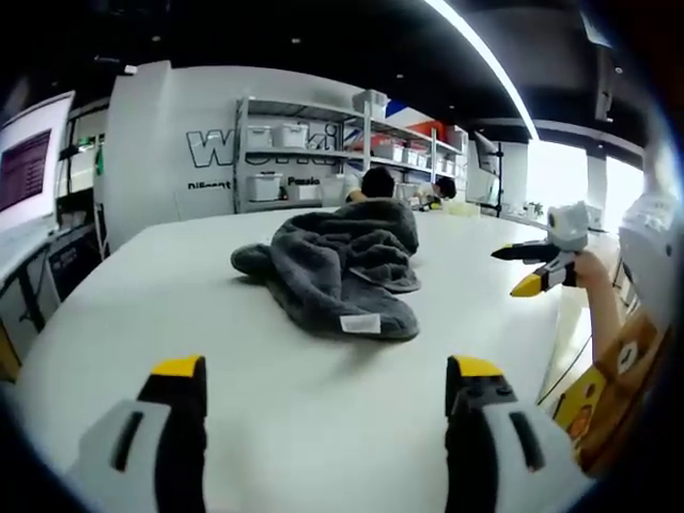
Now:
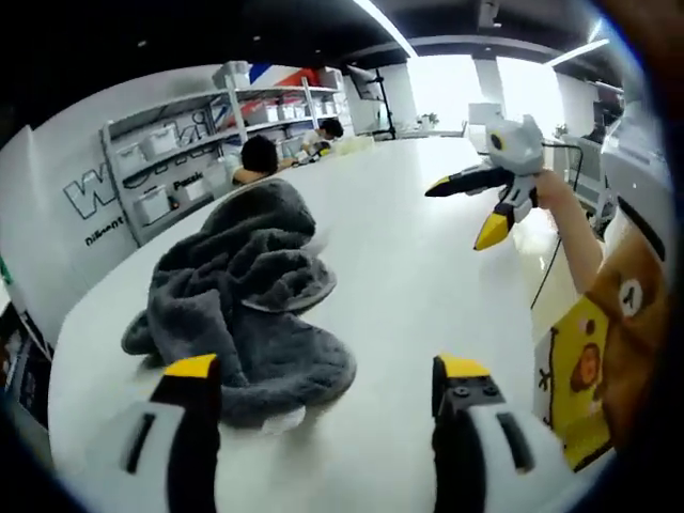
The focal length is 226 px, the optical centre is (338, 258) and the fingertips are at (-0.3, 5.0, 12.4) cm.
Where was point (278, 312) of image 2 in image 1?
[376, 284]
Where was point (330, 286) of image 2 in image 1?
[415, 287]
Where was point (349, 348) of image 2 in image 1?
[417, 322]
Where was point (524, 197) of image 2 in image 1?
[560, 266]
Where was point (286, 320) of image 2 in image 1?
[380, 290]
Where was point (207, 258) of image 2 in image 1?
[335, 231]
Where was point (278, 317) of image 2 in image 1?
[374, 287]
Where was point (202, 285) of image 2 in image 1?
[327, 245]
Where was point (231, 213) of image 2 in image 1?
[362, 211]
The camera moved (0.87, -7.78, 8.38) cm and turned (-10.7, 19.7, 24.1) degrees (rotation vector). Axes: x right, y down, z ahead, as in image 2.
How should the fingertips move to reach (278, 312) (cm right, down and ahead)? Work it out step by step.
Match in image 1: (376, 284)
Lens distortion: small
Without the rotation = (376, 284) rotated by (10.7, -19.7, -24.1) degrees = (298, 241)
Parallax in y = 241 − 312 = -71 px
Pixels from centre = 241 − 258 = -17 px
Depth = (focal length × move down − pixels from centre × move ahead) / parallax = (226 × (-7.78) − (-17) × 8.38) / (-71) = (-1758.28 − (-142.46)) / (-71) = -1615.82 / (-71) = 22.8 cm
Right of the camera ≈ -6.4 cm
Down from the camera ≈ 5.8 cm
From the fingertips = (right, down, depth) − fingertips = (-6.4, 5.8, 22.8) − (-0.3, 5.0, 12.4) = (-6.1, 0.8, 10.4) cm
Between the fingers? no
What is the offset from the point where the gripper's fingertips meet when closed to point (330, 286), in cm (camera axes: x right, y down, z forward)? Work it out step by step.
Match in image 1: (415, 287)
Lens distortion: small
Without the rotation = (415, 287) rotated by (10.7, -19.7, -24.1) degrees = (333, 229)
Parallax in y = 229 − 286 = -57 px
Pixels from centre = 229 − 258 = -29 px
Depth = (focal length × move down − pixels from centre × move ahead) / parallax = (226 × (-7.78) − (-29) × 8.38) / (-57) = (-1758.28 − (-243.02)) / (-57) = -1515.26 / (-57) = 26.6 cm
Right of the camera = (x − centre x) × depth / focal length = (330 − 338) × 26.6 / 226 = -0.9 cm
Down from the camera = (y − centre y) × depth / focal length = (286 − 258) × 26.6 / 226 = 3.3 cm
From the fingertips = (right, down, depth) − fingertips = (-0.9, 3.3, 26.6) − (-0.3, 5.0, 12.4) = (-0.6, -1.7, 14.2) cm
Between the fingers? no
